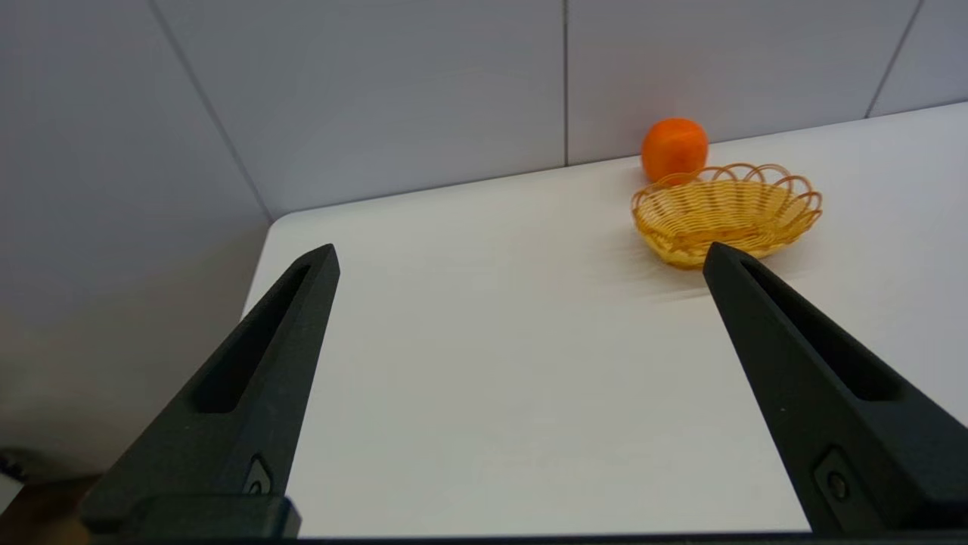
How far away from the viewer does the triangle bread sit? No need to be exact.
no triangle bread in view
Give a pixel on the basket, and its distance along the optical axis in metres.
column 727, row 212, 0.52m
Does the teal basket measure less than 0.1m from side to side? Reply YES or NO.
not visible
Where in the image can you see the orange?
column 674, row 147
